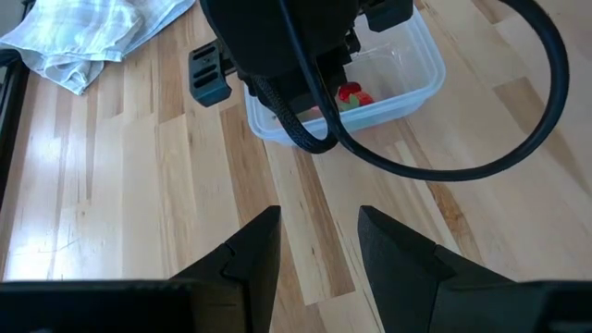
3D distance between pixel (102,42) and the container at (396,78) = 411 mm
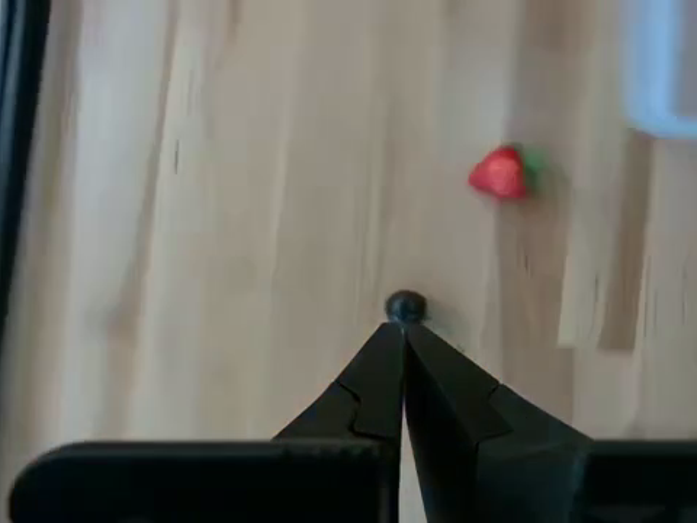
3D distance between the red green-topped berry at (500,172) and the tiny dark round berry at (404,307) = 96 mm
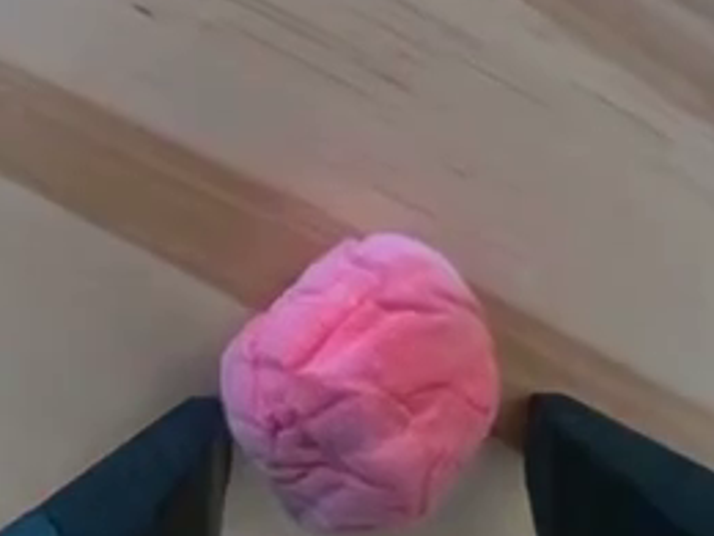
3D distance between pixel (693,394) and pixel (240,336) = 61 mm
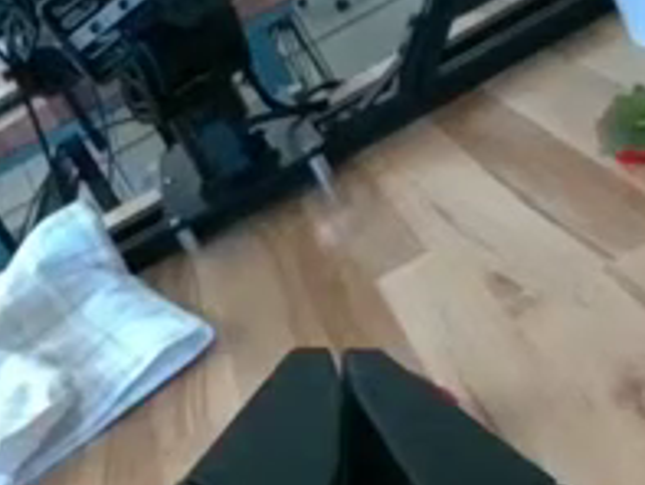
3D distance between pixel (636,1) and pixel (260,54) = 268 mm
